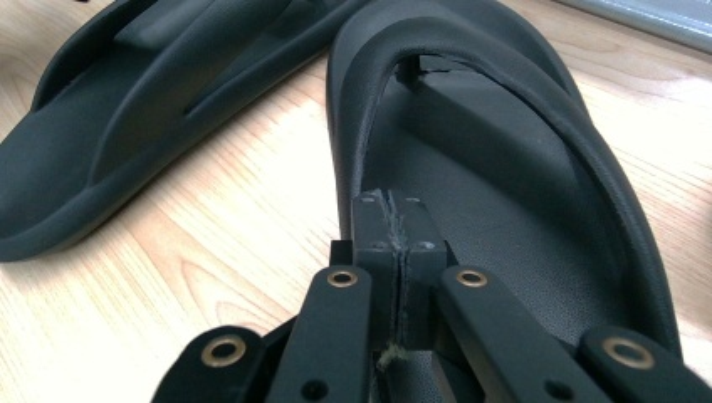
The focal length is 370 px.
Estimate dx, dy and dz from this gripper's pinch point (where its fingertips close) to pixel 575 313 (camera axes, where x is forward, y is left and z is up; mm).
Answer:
(7, -63, -30)

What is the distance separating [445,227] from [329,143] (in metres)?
0.075

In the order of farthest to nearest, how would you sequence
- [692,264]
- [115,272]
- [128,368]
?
[115,272] > [128,368] > [692,264]

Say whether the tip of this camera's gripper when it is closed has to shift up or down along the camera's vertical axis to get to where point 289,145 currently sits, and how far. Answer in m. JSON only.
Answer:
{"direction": "up", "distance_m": 0.037}

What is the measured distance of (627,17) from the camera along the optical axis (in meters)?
0.188

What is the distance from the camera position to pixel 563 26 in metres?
0.197

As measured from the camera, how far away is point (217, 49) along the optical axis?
0.583ft

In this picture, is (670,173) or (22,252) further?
(22,252)

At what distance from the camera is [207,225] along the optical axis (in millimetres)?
190

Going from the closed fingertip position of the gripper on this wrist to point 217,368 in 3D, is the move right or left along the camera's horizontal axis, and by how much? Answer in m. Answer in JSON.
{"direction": "left", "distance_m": 0.029}

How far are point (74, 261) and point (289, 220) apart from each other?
12.4 centimetres

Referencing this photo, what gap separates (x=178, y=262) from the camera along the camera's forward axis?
0.184 meters

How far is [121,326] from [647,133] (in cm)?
26.3

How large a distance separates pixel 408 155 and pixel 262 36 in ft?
0.330

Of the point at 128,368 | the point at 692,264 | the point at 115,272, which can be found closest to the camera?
the point at 692,264

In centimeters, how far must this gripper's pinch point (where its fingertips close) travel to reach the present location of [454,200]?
6.2

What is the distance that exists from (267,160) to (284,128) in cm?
2.1

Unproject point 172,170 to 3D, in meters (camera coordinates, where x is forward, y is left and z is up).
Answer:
(0.210, 0.106, 0.018)

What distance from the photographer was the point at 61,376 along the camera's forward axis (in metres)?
0.172

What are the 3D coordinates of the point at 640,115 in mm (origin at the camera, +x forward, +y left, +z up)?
(168, -132, 40)

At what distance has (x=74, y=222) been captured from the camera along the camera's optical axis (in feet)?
0.604

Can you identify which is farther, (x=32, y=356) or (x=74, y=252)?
(x=74, y=252)

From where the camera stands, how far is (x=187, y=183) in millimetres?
204

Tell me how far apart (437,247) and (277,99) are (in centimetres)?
16.6

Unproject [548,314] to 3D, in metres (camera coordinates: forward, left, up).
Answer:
(0.122, -0.065, -0.038)

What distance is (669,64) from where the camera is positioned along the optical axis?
175mm
